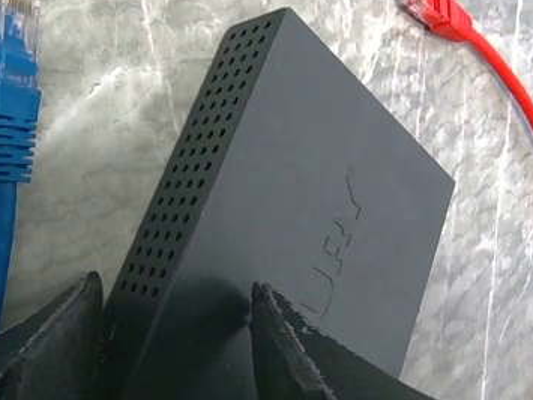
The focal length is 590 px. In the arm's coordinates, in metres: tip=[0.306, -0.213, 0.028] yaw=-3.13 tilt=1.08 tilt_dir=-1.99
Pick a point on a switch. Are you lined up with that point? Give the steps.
Switch: pixel (290, 205)
Going straight down, the gripper lands at: (174, 293)
Gap right in the image ≈ 0.032 m
Gap up in the image ≈ 0.024 m
Image right, in the arm's axes = (cos(yaw), sin(yaw)) = (cos(-3.13), sin(-3.13)) = (-1.000, -0.012)
Image up, in the arm's axes = (-sin(yaw), cos(yaw)) = (0.012, -1.000)
Move = gap right × image right + gap up × image up = 0.032 × (-1.000, -0.012) + 0.024 × (0.012, -1.000) = (-0.032, -0.024) m
Goal = tip + move = (0.306, -0.213) + (-0.032, -0.024) = (0.274, -0.237) m
Length of the move = √((-0.032)² + (-0.024)²) = 0.040 m
Lined up (within 0.02 m)? 0.040 ≥ 0.02, so no
